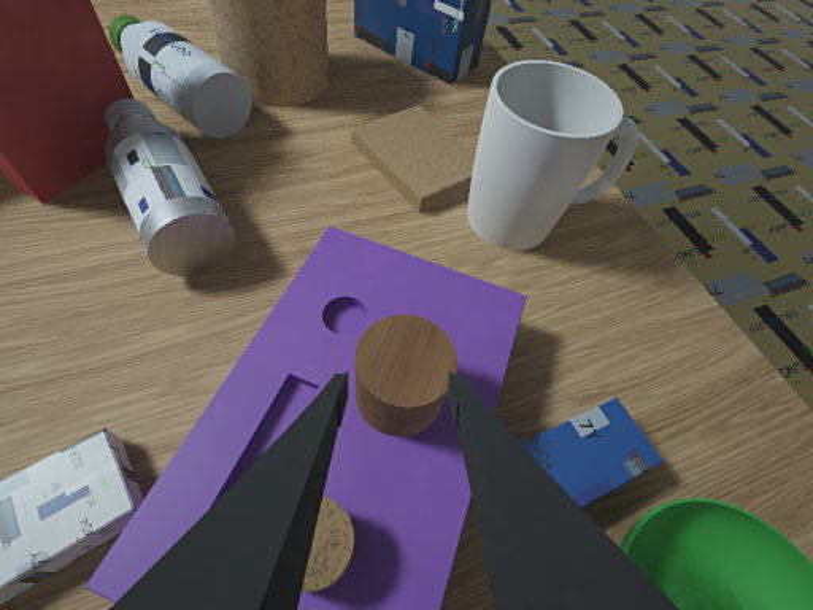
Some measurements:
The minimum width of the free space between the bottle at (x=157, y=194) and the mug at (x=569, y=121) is 150 mm.
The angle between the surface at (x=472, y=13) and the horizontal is 89°.
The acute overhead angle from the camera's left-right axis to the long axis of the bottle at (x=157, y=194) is 57°.
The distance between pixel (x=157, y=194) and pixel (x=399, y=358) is 167 mm.
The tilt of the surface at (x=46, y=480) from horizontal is 0°.
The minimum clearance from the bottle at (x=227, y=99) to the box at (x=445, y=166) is 78 mm.
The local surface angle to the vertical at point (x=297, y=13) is 1°.
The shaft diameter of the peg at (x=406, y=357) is 40 mm.
